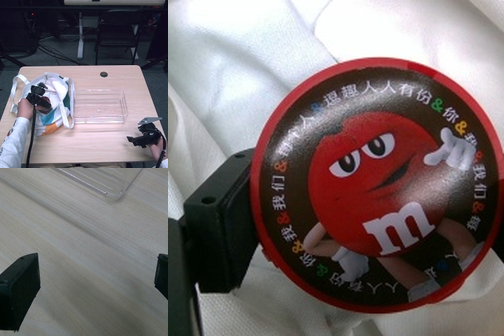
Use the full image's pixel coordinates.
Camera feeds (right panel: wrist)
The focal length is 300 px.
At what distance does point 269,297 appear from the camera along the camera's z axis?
4.26 inches

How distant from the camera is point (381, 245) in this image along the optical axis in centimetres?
7.4

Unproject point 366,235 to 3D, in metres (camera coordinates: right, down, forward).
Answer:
(0.007, 0.017, 0.074)

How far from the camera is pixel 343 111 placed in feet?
0.240

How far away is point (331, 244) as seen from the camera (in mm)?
74

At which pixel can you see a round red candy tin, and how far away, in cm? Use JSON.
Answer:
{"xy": [378, 184], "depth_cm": 7.3}

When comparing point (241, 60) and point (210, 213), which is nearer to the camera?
point (210, 213)

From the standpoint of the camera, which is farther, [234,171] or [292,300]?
[292,300]

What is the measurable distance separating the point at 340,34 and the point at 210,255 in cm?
11.9

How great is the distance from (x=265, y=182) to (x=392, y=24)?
0.355 feet

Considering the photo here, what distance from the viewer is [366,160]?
73 millimetres

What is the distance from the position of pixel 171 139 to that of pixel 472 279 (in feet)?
0.482

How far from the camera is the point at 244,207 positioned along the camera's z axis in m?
0.079

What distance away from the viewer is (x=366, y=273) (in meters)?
0.075

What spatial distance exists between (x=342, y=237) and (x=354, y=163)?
0.060 ft

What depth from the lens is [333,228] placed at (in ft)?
0.244

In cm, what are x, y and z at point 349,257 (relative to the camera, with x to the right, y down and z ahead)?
(0.3, 2.2, 7.4)

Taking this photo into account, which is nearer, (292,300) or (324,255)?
(324,255)
